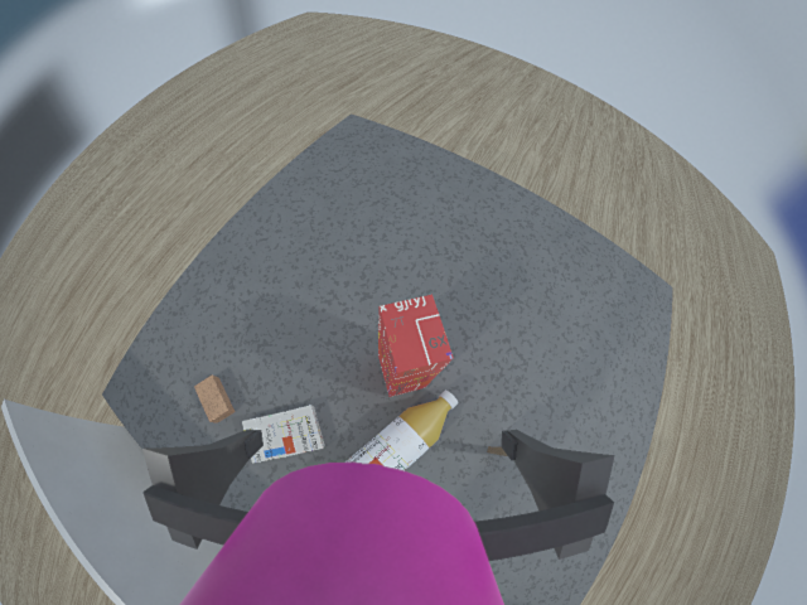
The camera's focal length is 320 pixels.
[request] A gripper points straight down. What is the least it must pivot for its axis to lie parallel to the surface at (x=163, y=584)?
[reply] 0°
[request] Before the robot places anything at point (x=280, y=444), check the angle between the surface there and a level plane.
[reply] 0°
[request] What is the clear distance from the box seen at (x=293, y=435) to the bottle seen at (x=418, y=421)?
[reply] 1.5 inches
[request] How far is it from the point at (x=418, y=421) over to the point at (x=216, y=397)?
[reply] 13.3 inches
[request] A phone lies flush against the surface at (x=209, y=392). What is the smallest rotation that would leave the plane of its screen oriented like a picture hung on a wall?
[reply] 89°
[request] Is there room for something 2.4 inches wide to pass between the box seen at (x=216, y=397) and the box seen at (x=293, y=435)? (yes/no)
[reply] no
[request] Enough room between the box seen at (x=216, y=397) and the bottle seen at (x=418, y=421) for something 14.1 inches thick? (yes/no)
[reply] no
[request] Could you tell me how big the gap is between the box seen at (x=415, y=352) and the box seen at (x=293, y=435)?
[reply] 5.0 inches
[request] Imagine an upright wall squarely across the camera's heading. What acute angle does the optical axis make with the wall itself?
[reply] 24°
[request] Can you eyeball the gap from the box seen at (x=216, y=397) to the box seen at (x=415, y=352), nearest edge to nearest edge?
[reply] 10.7 inches
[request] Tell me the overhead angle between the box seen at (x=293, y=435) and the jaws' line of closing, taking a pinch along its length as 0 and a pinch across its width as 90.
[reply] 17°
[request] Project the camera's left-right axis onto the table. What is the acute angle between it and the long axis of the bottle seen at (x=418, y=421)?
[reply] 43°
